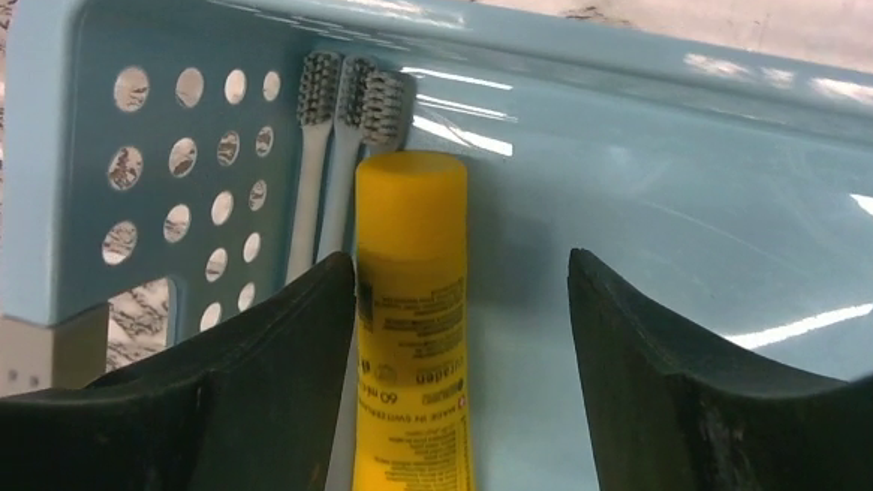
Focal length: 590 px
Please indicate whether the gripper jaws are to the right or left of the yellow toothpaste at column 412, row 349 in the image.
Right
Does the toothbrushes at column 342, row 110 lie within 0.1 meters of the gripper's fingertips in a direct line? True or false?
True
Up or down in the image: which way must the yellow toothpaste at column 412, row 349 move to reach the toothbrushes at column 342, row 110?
Up
